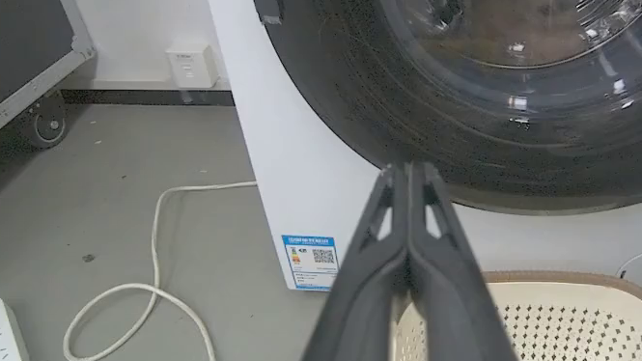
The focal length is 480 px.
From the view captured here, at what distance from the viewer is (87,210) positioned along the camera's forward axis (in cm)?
99.4

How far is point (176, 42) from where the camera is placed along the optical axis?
3.827 feet

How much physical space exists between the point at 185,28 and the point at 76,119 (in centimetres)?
39.4

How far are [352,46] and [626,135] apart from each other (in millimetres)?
263

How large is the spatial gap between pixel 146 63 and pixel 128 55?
43 mm

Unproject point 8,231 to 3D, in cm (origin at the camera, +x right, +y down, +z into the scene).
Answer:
(-56.8, 9.1, 98.7)

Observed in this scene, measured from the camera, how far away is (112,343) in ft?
2.43

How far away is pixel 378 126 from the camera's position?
1.490ft

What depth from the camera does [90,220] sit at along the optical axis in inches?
38.14

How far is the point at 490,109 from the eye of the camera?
44.4 cm

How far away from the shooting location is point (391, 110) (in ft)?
1.46

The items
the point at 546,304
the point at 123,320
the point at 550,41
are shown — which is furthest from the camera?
the point at 123,320

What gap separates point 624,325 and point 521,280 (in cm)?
12.8

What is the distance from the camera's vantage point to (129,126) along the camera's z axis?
1.23 metres

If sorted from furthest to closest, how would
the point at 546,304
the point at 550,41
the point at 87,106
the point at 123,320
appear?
the point at 87,106 → the point at 123,320 → the point at 546,304 → the point at 550,41

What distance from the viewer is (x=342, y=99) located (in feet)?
1.46

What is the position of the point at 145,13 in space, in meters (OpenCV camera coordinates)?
(-0.392, -0.380, 1.133)

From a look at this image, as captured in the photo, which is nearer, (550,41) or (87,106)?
(550,41)

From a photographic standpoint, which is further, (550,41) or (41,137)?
(41,137)

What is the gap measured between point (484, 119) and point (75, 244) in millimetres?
774

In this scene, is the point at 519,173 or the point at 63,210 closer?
the point at 519,173

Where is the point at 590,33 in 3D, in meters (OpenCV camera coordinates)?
(0.256, -0.141, 0.406)

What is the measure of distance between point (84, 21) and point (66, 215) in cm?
47.6
